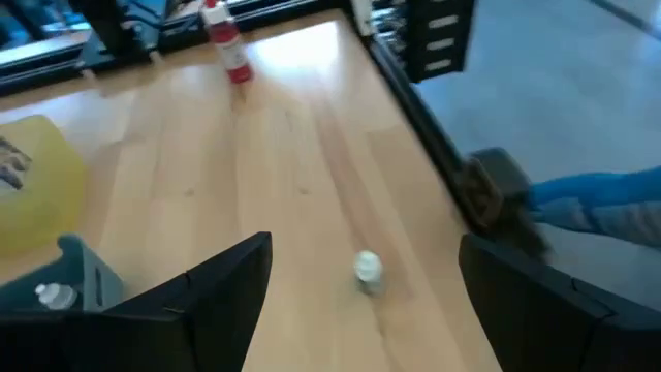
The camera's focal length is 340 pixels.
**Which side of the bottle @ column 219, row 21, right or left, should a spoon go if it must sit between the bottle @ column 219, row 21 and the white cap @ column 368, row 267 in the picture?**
Right

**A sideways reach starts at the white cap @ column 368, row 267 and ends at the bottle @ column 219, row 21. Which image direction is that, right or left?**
Left

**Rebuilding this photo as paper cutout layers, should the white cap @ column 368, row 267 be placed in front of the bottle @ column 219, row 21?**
Yes

